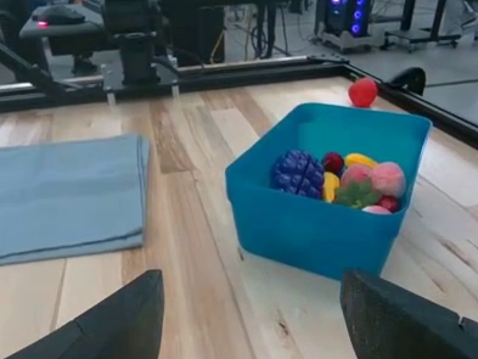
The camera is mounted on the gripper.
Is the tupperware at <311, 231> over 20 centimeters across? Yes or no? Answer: no
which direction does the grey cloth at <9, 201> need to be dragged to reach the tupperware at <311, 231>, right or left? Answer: right
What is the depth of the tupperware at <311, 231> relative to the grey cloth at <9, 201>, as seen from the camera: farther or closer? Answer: closer
